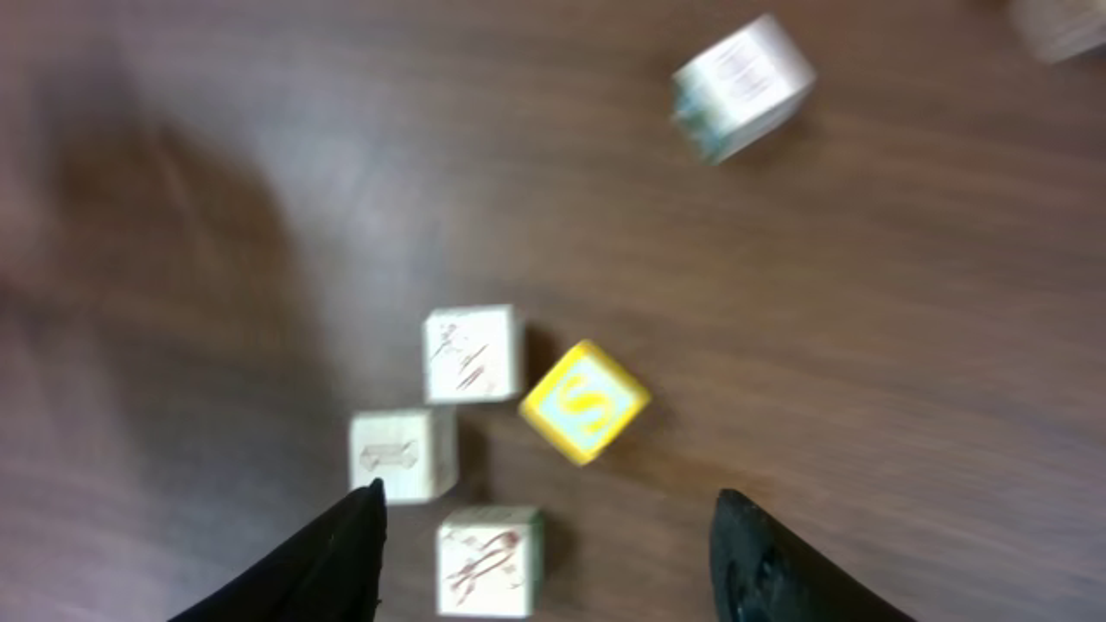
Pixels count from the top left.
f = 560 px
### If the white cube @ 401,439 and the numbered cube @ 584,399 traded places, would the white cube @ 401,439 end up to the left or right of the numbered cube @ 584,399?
Right.

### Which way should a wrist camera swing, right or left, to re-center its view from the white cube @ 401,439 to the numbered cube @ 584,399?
Right.

